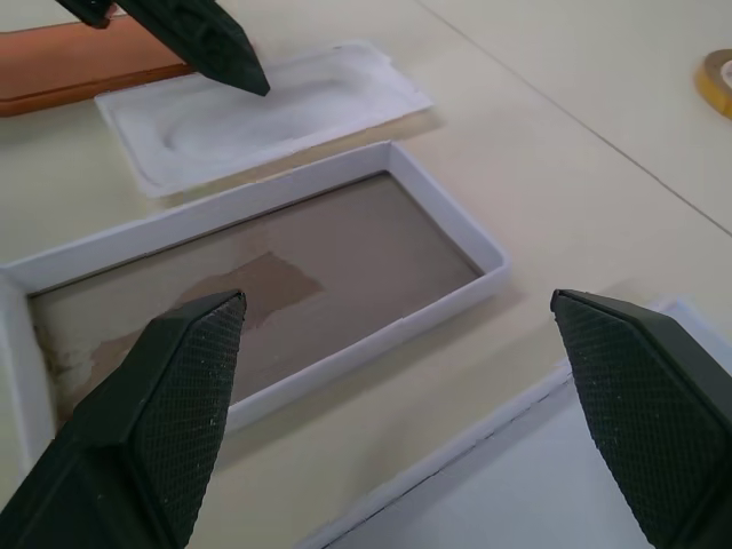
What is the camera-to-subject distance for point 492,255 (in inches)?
8.08

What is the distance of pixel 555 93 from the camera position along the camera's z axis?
314 millimetres

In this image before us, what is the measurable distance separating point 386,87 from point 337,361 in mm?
209

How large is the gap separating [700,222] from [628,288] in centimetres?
7.7

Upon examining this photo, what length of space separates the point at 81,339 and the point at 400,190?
162 millimetres

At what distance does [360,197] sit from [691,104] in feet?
0.86

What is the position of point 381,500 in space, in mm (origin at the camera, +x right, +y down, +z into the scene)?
(7, 73, 145)

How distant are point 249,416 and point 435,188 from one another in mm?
139

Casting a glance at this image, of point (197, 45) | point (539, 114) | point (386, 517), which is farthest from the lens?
point (539, 114)

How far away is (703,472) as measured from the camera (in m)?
0.06

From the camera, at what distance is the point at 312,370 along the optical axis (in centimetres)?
16.3

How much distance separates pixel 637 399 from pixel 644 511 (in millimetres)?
17

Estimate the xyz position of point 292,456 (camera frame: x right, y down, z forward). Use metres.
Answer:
(-0.023, 0.062, 0.152)

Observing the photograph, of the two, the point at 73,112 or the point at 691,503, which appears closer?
the point at 691,503

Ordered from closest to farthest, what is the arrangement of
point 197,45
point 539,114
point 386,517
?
point 386,517 < point 197,45 < point 539,114

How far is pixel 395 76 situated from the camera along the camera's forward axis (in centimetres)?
31.2

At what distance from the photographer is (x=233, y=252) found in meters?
0.21

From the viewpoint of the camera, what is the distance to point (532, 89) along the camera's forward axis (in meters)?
0.32

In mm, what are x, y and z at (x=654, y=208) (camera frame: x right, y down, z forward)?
(163, -36, 247)

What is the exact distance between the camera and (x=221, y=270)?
20.1 centimetres

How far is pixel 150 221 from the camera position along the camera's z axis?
193 millimetres

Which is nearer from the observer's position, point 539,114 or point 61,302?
point 61,302

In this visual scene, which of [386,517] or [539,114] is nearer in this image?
[386,517]
